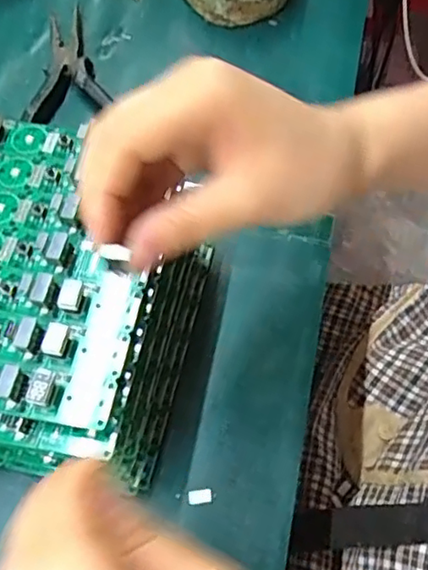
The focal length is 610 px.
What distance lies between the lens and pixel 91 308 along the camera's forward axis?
0.275m

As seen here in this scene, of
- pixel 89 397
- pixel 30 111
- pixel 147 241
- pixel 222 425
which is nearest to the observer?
pixel 147 241

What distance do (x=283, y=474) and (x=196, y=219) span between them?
0.162 metres

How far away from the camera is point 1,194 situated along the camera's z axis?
1.007ft

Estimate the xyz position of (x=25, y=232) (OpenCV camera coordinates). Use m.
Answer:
(-0.088, -0.024, 0.295)

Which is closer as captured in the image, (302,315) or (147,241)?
(147,241)

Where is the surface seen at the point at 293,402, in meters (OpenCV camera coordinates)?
(0.045, 0.066, 0.336)

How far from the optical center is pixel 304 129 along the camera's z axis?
23.5 cm

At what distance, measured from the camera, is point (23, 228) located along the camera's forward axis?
0.296 metres

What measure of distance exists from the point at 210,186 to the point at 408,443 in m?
0.258

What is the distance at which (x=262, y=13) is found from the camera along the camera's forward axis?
46.0 centimetres

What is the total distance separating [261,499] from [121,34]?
1.136 feet

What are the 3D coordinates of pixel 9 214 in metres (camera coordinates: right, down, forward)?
(-0.098, -0.034, 0.301)

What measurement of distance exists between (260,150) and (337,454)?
276 mm

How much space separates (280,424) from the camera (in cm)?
33.2

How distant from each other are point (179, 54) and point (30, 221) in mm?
215

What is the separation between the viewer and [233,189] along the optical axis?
0.229 meters

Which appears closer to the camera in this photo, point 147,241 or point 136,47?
point 147,241

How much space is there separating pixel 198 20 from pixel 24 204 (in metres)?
0.243

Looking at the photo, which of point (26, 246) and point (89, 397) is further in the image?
point (26, 246)

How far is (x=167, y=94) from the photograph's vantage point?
0.214 metres

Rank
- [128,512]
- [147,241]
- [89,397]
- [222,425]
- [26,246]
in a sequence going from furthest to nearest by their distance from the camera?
[222,425] > [26,246] > [89,397] > [147,241] > [128,512]

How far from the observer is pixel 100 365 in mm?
263
